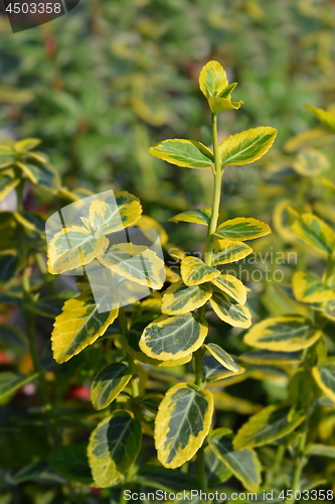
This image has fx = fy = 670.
<question>distance camera the leaf pair seen at column 227, row 149
I need it in metres.</question>
<answer>0.300 meters</answer>
<question>Who's closer to the camera, the spot at pixel column 322, row 233 or the variegated shrub seen at column 164, row 316?</question>
<answer>the variegated shrub seen at column 164, row 316</answer>
<question>Depth to the yellow-edged leaf seen at column 182, row 423, please. I need it in metres.</question>
<answer>0.304 meters</answer>
